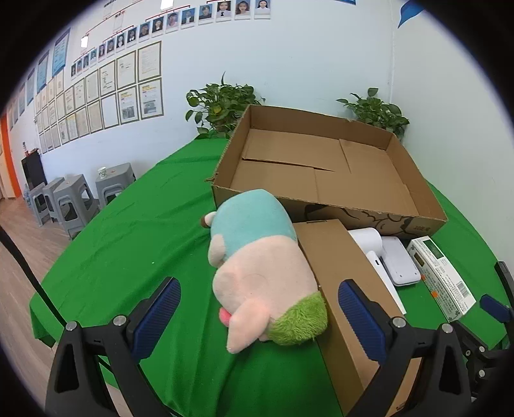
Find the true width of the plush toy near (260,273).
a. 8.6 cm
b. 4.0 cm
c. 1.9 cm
a

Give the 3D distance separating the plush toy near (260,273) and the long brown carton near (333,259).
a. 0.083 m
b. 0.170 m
a

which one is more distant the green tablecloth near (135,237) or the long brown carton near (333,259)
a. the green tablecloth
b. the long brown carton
a

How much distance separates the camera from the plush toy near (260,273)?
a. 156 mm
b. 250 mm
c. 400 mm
a

